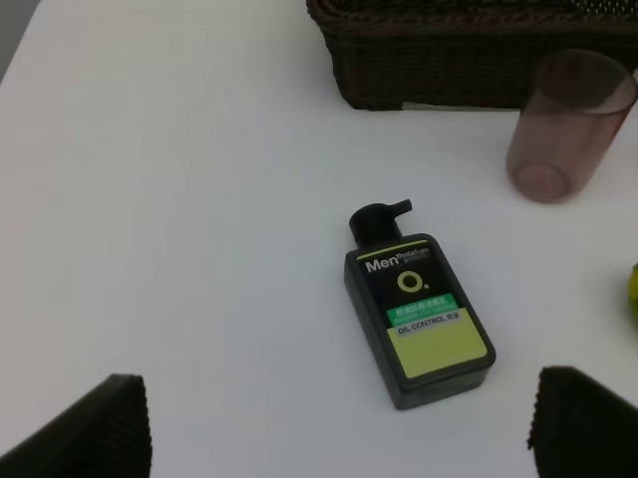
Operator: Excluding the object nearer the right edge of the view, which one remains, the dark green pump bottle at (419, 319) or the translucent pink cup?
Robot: The dark green pump bottle.
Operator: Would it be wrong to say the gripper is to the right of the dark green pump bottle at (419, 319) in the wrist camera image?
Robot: Yes.
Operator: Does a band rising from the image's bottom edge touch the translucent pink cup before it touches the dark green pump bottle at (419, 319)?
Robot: No.
